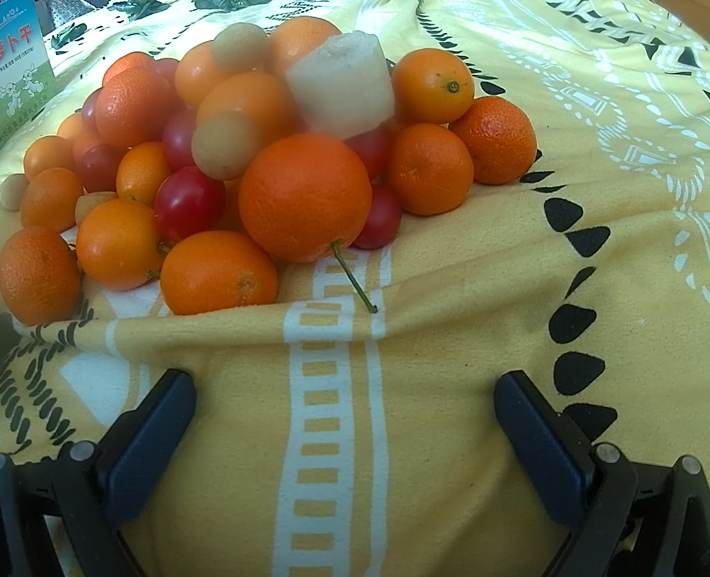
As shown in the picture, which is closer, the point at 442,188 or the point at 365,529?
the point at 365,529

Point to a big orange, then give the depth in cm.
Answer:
(305, 198), 9.0 cm

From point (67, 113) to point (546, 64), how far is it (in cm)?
43.7

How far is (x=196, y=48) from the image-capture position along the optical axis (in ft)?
0.375

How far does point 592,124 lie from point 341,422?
22.9 centimetres

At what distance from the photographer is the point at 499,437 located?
84mm

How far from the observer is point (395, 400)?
87 mm

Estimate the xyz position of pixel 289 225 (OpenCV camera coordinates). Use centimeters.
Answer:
(-1.7, -1.7, 9.3)

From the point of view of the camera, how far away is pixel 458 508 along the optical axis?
68 mm

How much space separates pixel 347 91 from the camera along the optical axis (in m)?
0.097

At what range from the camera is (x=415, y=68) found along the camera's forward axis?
0.116 m

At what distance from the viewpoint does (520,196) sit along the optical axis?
0.418 feet

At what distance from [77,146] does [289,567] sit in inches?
8.60

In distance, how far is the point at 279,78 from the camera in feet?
0.360

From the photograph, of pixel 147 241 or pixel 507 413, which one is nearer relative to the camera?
pixel 507 413

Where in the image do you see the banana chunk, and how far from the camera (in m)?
(343,86), 0.096 m

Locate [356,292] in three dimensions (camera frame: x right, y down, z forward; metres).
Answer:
(0.000, 0.001, 0.105)

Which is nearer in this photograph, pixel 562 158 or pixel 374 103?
pixel 374 103

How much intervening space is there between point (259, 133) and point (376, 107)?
3.8cm
